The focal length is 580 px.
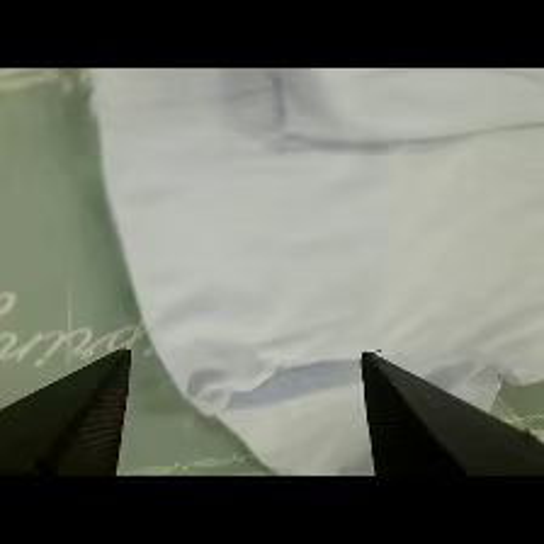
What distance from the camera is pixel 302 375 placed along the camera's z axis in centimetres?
32.1

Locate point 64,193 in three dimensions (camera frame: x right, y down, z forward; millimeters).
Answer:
(-68, -32, 210)

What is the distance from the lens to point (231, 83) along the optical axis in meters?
0.206

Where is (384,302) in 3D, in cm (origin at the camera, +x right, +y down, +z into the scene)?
(6.9, 1.1, 30.8)

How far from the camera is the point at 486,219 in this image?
0.972 ft

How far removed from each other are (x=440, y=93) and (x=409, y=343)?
0.149 meters

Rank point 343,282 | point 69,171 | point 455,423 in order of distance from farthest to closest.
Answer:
1. point 343,282
2. point 69,171
3. point 455,423

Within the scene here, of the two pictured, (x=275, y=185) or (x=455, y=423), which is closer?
(x=455, y=423)

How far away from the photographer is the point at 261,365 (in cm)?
30.4

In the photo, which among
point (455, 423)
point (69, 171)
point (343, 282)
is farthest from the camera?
point (343, 282)

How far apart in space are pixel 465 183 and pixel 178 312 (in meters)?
0.147

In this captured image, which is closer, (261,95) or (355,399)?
(261,95)

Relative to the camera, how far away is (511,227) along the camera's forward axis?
30.6 cm

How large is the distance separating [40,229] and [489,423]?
0.177m

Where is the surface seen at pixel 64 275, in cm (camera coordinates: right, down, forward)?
(-7.5, -0.2, 23.1)

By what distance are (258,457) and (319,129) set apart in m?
0.201

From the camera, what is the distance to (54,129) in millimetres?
196

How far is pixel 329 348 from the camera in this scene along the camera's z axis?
0.315 metres

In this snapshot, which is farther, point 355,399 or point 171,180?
point 355,399

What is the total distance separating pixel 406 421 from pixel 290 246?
175mm

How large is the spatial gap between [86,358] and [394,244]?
15.4 cm

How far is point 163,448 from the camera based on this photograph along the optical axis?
1.051 feet

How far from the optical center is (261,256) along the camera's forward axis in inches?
10.25
